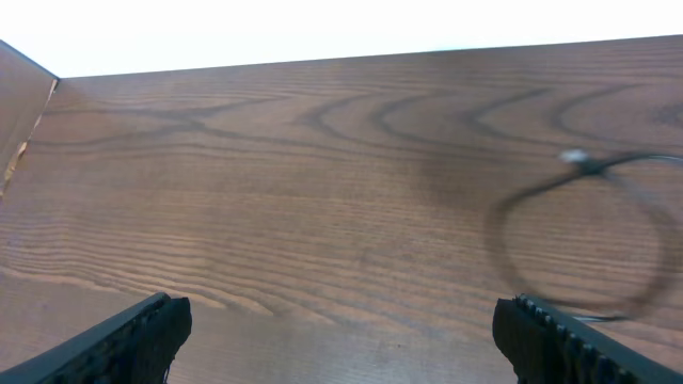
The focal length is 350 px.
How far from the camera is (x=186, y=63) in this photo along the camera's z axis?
0.551m

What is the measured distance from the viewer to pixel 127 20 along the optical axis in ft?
1.565

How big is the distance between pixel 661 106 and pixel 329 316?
1.376 ft

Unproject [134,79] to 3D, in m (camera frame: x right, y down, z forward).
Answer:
(-0.354, -0.191, 0.582)

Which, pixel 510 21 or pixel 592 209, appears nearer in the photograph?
pixel 592 209

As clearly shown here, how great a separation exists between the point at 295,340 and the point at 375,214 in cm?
16.3

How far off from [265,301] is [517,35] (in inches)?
17.15

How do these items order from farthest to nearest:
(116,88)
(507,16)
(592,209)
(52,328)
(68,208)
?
(116,88) > (68,208) > (52,328) > (507,16) > (592,209)

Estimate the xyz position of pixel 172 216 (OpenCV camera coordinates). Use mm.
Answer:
(-233, 32, 467)

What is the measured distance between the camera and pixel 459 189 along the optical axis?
1.270ft

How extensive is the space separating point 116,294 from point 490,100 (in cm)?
53.1

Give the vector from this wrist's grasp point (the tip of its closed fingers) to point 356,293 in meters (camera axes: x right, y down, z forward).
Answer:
(0.015, 0.076, 0.279)

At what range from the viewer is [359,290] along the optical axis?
37.5cm

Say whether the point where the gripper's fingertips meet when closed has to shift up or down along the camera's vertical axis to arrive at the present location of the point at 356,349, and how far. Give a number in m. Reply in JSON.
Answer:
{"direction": "down", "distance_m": 0.128}

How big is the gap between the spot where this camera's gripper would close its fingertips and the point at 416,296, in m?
0.285

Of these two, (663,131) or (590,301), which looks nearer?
(590,301)

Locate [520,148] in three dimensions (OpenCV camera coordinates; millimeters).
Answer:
(197, -49, 386)

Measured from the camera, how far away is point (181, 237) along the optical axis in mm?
452

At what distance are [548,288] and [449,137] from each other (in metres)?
0.191

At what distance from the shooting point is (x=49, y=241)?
50.4cm

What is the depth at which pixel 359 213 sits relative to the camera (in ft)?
1.330

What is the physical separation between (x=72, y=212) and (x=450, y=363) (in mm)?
558

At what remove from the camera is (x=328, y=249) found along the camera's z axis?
400 mm

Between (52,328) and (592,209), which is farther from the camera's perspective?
(52,328)

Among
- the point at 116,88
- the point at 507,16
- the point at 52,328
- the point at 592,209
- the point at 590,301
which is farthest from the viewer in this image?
the point at 116,88

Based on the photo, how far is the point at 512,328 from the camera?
86 millimetres

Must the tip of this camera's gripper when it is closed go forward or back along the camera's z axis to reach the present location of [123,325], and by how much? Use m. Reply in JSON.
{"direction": "back", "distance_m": 0.023}
